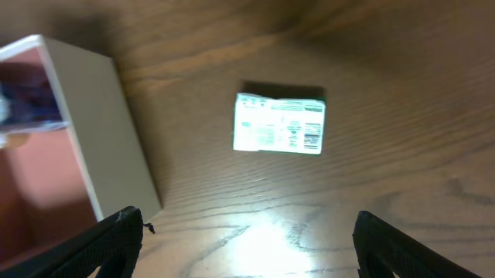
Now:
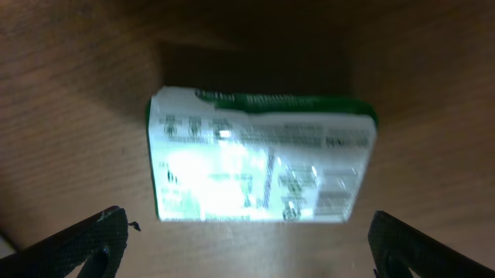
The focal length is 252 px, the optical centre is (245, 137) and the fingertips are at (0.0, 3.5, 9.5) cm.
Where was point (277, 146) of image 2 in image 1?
[284, 110]
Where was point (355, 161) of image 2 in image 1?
[318, 117]
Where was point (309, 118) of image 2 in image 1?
[297, 100]
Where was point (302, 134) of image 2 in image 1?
[294, 105]
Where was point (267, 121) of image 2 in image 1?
[281, 101]
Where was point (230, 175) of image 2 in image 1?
[267, 123]
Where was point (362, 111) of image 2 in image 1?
[319, 99]
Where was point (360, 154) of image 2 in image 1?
[319, 114]
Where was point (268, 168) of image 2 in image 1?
[281, 122]
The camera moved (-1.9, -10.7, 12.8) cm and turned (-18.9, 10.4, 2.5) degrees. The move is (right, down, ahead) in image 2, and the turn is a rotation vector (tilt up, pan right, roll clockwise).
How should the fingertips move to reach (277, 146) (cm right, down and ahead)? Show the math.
In image 1: (284, 110)
Lens distortion: small
With the camera's turn undone = (284, 110) rotated by (18.9, -10.4, -2.5) degrees = (236, 19)
Disparity in y = 19 − 146 = -127 px
Pixels from centre = 19 − 137 = -118 px
Depth = (focal length × move down − pixels from centre × move ahead) ÷ disparity = (252 × (-10.7) − (-118) × 12.8) ÷ (-127) = (-2696.4 − (-1510.4)) ÷ (-127) = -1186 ÷ (-127) = 9.3 cm
Right of the camera = (x − centre x) × depth ÷ focal length = (277 − 245) × 9.3 ÷ 252 = 1.2 cm
Down from the camera = (y − centre y) × depth ÷ focal length = (146 − 137) × 9.3 ÷ 252 = 0.3 cm
Offset = (right, down, depth) − fingertips = (1.2, 0.3, 9.3) − (0.0, 3.5, 9.5) = (1.2, -3.2, -0.2) cm
Would the fingertips close on that exact spot? no
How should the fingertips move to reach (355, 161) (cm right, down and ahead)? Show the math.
In image 1: (318, 117)
Lens distortion: small
With the camera's turn undone = (318, 117) rotated by (18.9, -10.4, -2.5) degrees = (271, 28)
Disparity in y = 28 − 161 = -133 px
Pixels from centre = 28 − 137 = -109 px
Depth = (focal length × move down − pixels from centre × move ahead) ÷ disparity = (252 × (-10.7) − (-109) × 12.8) ÷ (-133) = (-2696.4 − (-1395.2)) ÷ (-133) = -1301.2 ÷ (-133) = 9.8 cm
Right of the camera = (x − centre x) × depth ÷ focal length = (355 − 245) × 9.8 ÷ 252 = 4.3 cm
Down from the camera = (y − centre y) × depth ÷ focal length = (161 − 137) × 9.8 ÷ 252 = 0.9 cm
Offset = (right, down, depth) − fingertips = (4.3, 0.9, 9.8) − (0.0, 3.5, 9.5) = (4.3, -2.6, 0.3) cm
Would the fingertips close on that exact spot? no
